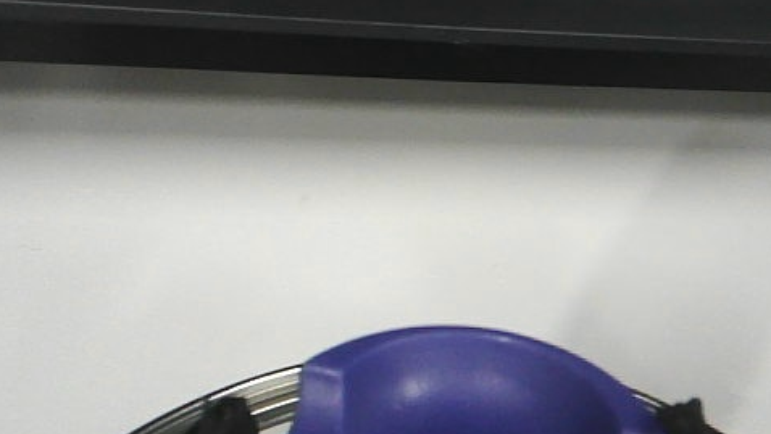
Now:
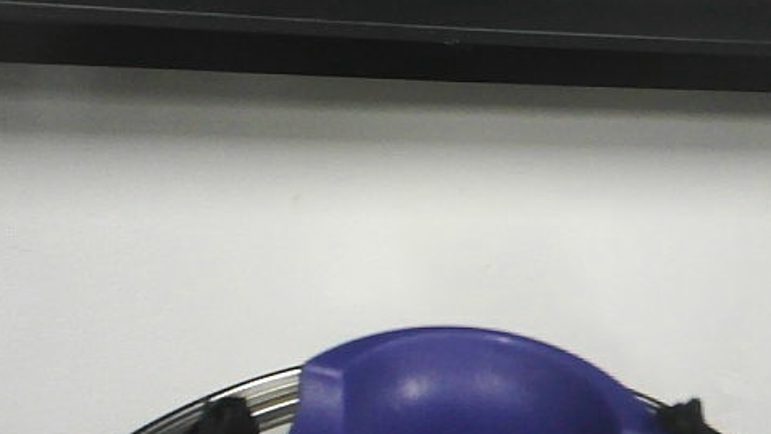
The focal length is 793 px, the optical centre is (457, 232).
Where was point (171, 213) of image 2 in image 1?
[178, 213]
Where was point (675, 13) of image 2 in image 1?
[684, 13]
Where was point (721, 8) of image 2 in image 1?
[730, 8]
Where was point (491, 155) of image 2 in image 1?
[498, 155]
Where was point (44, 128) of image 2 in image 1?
[51, 127]
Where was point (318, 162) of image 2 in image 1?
[325, 161]
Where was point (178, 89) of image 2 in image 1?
[185, 88]
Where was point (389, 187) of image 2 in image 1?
[396, 187]
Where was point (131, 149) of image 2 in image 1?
[138, 148]
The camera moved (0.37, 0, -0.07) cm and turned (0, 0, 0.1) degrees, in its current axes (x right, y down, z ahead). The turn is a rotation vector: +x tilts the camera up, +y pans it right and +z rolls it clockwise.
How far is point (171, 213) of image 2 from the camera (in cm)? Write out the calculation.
Same point in image 1: (178, 213)
Lens distortion: small
Without the rotation = (178, 213) rotated by (0, 0, -0.1) degrees = (178, 213)
Shift in x = 178 - 171 = 7 px, too small to triangulate
Estimated depth ~ 38.6 cm
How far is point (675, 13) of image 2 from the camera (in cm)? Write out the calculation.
Same point in image 1: (684, 13)
Lens distortion: small
Without the rotation = (684, 13) rotated by (0, 0, -0.1) degrees = (684, 13)
Shift in x = 684 - 675 = 9 px, too small to triangulate
Estimated depth ~ 34.3 cm
